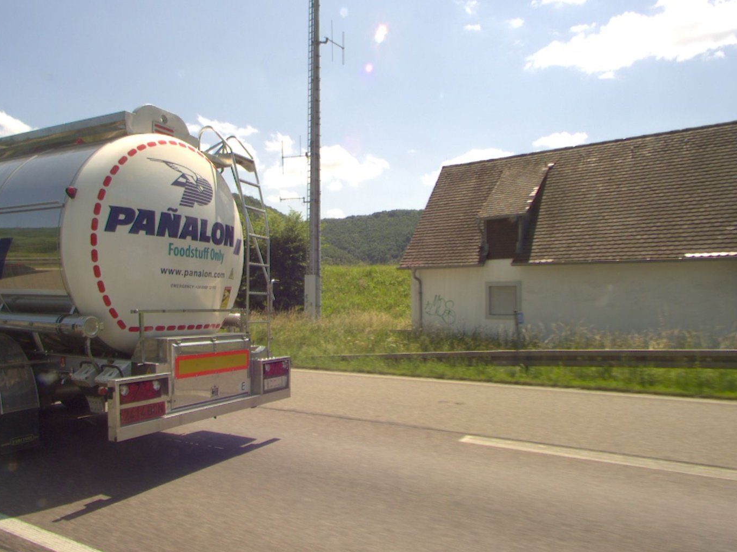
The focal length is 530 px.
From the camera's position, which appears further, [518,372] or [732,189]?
[732,189]

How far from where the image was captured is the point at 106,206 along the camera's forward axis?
422 cm

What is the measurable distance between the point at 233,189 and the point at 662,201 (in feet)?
50.6

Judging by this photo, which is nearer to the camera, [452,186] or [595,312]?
[595,312]

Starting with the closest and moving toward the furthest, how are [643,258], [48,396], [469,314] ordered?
[48,396], [643,258], [469,314]

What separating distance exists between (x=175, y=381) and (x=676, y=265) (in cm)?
1528

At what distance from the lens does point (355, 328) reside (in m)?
19.7

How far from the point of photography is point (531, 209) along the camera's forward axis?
18710 millimetres

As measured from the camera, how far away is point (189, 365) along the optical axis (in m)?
4.35

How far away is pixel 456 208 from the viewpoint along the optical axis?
68.1ft

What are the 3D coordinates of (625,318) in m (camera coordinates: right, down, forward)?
(7.43, 1.21, 16.30)

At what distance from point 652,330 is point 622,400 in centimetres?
796

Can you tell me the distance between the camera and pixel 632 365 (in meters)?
10.1

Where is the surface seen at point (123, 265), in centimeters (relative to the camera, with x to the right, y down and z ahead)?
(-214, -9, 444)

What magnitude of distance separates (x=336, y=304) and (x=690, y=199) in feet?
64.4

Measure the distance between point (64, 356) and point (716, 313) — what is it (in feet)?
52.4

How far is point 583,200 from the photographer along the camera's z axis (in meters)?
18.3

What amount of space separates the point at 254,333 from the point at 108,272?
1.76 metres

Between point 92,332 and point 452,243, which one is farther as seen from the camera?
point 452,243

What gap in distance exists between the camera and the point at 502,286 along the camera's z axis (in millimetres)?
18153

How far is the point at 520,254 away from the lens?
17685mm

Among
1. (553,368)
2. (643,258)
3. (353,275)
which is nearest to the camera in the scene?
(553,368)

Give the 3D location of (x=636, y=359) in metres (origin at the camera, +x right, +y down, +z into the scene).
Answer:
(4.82, 1.47, 10.11)
